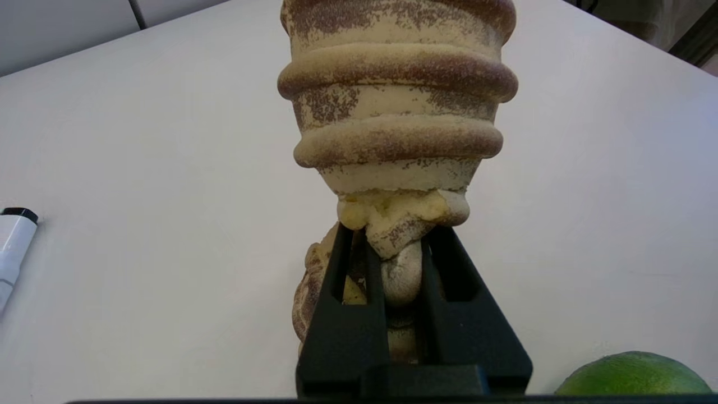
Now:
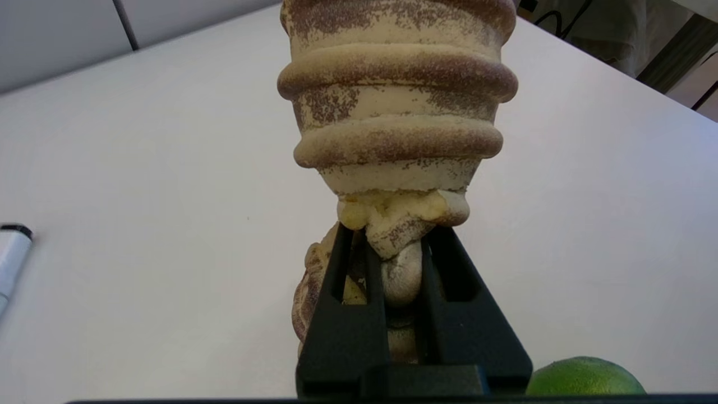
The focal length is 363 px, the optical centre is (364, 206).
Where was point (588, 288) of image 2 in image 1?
[630, 276]
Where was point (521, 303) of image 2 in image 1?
[559, 293]
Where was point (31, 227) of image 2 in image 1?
[36, 211]
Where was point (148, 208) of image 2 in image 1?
[157, 192]
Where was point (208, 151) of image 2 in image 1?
[220, 132]
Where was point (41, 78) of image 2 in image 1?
[45, 58]
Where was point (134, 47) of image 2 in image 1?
[141, 25]
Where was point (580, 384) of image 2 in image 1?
[639, 382]
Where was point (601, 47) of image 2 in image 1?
[623, 28]
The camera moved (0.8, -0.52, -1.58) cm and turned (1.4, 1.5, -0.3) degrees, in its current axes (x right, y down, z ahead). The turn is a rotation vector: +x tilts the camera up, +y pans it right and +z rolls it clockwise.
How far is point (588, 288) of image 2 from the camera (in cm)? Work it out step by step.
Same point in image 1: (630, 276)
Lens distortion: small
Corrected for the turn = (630, 276) rotated by (-1.4, -1.5, 0.3) degrees = (617, 285)
Shift in x = 617 - 588 = 29 px
Pixels from centre = 617 - 364 = 253 px
Depth = (focal length * move right - pixels from centre * move ahead) / shift = (363 * 0.8 - 253 * (-1.58)) / 29 = (290.4 - (-399.74)) / 29 = 690.14 / 29 = 23.8 cm
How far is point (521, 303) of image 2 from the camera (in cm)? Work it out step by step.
Same point in image 1: (559, 293)
Lens distortion: small
Corrected for the turn = (559, 293) rotated by (-1.4, -1.5, 0.3) degrees = (548, 302)
Shift in x = 548 - 521 = 27 px
Pixels from centre = 548 - 364 = 184 px
Depth = (focal length * move right - pixels from centre * move ahead) / shift = (363 * 0.8 - 184 * (-1.58)) / 27 = (290.4 - (-290.72)) / 27 = 581.12 / 27 = 21.5 cm
